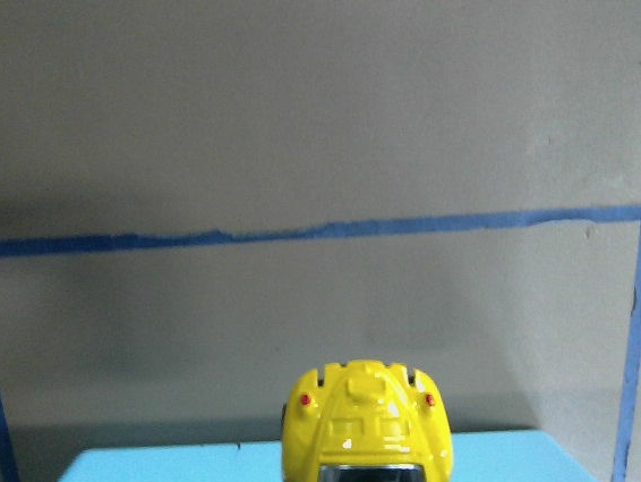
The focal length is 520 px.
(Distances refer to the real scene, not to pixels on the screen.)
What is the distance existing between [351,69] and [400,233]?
9.5cm

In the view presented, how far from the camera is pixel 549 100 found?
290 mm

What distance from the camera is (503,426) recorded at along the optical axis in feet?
1.114

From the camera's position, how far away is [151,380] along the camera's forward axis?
31.2 cm

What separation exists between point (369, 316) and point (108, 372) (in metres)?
0.158

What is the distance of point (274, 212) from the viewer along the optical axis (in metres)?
0.293

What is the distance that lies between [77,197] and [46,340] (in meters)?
0.087

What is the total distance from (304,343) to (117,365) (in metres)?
0.110

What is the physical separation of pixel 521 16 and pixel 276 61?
0.133m

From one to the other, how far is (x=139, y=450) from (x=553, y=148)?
301 millimetres

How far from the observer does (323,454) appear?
0.139m

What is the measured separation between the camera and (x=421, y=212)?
0.300m

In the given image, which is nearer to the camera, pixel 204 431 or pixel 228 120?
pixel 228 120

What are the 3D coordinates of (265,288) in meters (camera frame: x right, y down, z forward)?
(-0.032, 0.028, 0.303)

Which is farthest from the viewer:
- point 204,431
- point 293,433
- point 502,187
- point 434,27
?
point 204,431

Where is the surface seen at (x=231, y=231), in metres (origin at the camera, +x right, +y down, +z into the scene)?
(-0.050, -0.005, 0.294)

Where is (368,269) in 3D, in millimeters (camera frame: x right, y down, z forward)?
(28, 16, 305)

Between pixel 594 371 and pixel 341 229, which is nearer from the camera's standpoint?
pixel 341 229

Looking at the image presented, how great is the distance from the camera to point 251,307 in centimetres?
30.5

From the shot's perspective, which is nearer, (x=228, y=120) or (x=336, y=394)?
(x=336, y=394)

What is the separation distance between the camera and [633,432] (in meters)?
0.349

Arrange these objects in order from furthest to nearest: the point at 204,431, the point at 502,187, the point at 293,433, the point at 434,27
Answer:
the point at 204,431 > the point at 502,187 > the point at 434,27 > the point at 293,433

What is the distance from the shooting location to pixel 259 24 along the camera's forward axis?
0.882 feet
